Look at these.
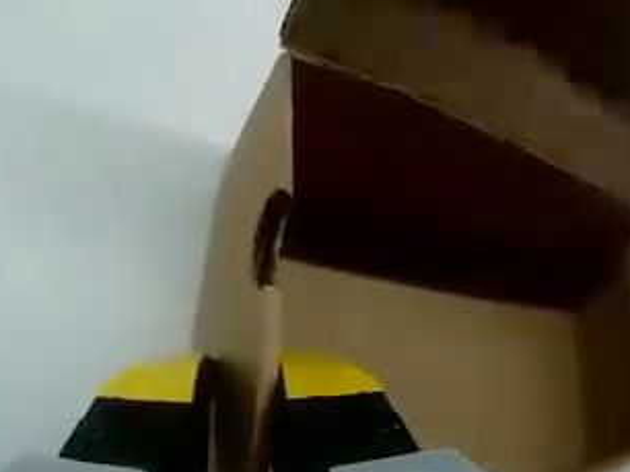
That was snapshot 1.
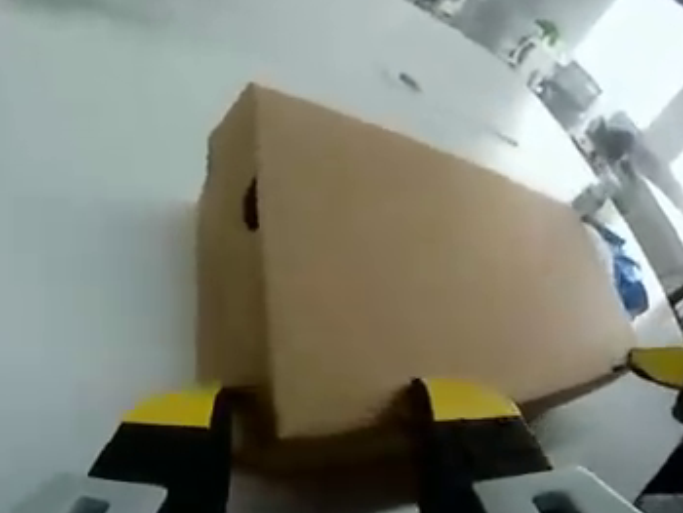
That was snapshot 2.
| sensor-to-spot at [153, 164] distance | 237 mm |
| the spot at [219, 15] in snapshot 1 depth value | 288 mm |
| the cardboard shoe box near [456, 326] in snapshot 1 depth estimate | 231 mm |
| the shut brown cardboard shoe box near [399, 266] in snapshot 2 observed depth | 154 mm |
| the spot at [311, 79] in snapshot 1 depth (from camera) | 153 mm |
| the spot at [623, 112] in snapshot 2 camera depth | 3828 mm |
